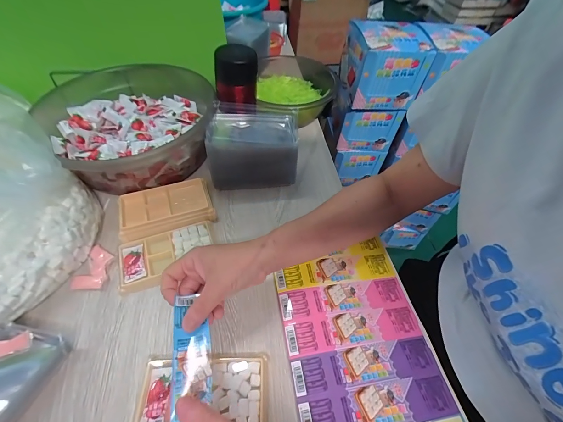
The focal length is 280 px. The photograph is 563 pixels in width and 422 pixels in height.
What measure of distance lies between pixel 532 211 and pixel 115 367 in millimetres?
428

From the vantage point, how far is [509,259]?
0.223 metres

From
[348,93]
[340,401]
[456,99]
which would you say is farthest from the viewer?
[348,93]

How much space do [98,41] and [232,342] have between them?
55.4cm

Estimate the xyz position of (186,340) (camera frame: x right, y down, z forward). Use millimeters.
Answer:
(-97, 133, 287)

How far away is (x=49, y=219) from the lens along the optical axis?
37.3 centimetres

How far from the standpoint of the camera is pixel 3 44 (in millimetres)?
502

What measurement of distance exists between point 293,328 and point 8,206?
1.213 feet

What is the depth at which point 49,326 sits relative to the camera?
34.3 cm

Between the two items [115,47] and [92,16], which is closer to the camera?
[92,16]

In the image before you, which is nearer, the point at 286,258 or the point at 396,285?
the point at 286,258

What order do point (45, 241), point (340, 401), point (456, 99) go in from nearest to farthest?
point (456, 99) < point (340, 401) < point (45, 241)

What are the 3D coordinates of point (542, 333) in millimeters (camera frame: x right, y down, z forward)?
(199, 94, 214)

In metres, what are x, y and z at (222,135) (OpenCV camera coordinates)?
(-0.101, -0.129, 0.474)

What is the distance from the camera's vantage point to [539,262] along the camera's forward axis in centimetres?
20.8

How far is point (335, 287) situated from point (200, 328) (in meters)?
0.180

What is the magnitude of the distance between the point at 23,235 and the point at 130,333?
0.184 metres

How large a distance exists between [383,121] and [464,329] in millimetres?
541

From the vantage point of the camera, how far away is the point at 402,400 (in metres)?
0.299

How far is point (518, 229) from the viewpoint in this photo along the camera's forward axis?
0.216 meters

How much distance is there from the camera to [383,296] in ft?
1.237

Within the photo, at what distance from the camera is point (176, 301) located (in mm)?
306

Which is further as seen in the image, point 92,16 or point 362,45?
point 362,45
